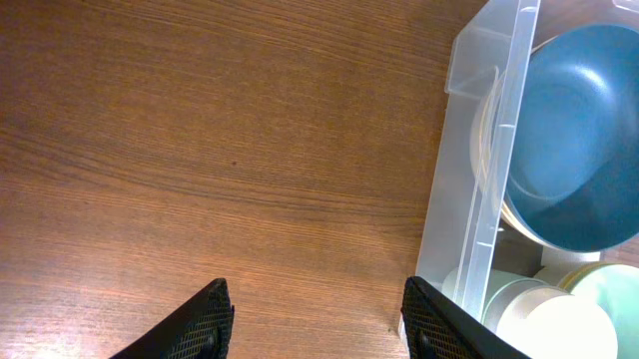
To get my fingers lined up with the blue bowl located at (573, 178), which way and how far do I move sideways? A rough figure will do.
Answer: 27 cm to the right
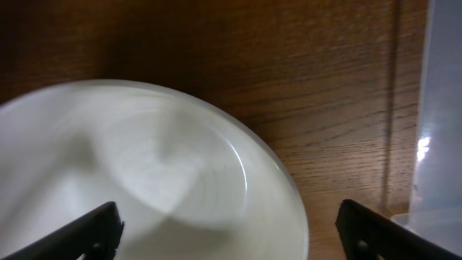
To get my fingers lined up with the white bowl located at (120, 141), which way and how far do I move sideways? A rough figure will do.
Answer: 5 cm to the left
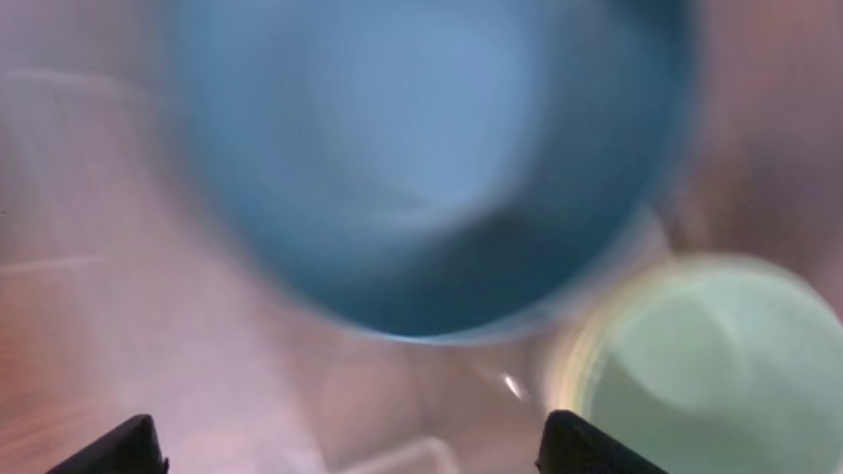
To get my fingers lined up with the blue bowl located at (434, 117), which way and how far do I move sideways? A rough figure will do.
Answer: 4 cm to the right
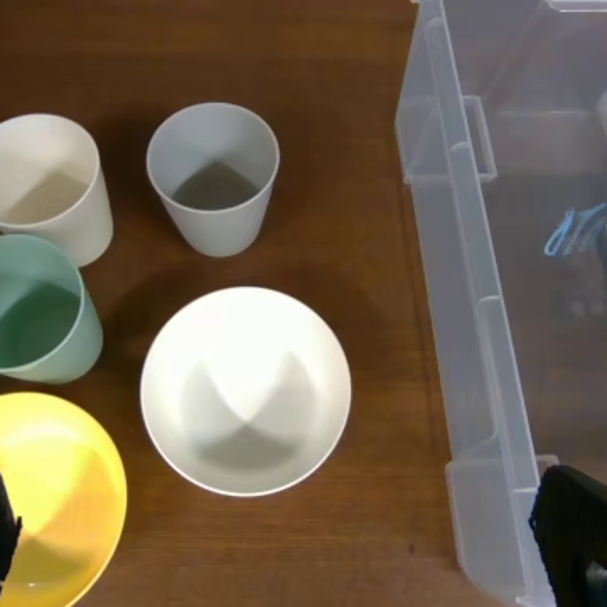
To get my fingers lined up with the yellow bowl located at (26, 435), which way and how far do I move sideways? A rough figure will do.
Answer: 16 cm to the left
